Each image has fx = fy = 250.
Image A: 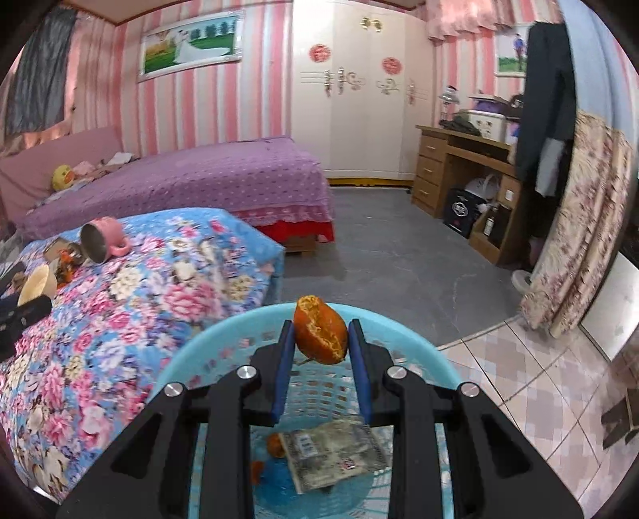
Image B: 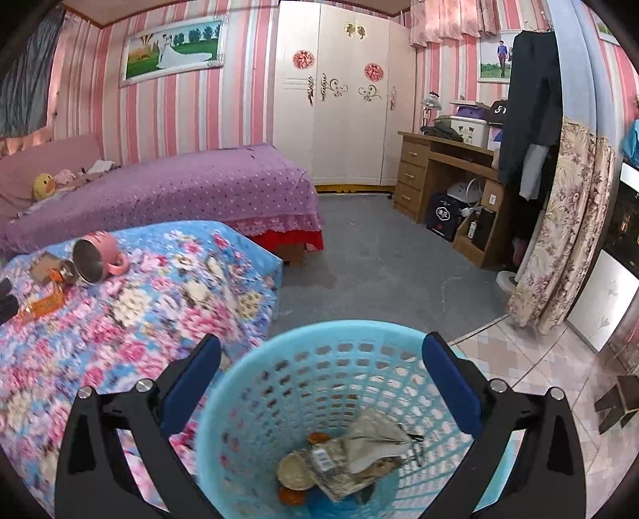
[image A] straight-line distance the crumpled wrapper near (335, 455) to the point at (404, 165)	2.72 m
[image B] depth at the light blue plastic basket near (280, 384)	0.23 m
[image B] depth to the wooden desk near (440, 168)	1.68 m
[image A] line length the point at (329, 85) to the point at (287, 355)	2.47 m
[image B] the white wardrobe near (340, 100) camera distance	2.03 m
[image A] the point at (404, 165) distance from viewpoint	2.45 m
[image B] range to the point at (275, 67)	1.70 m
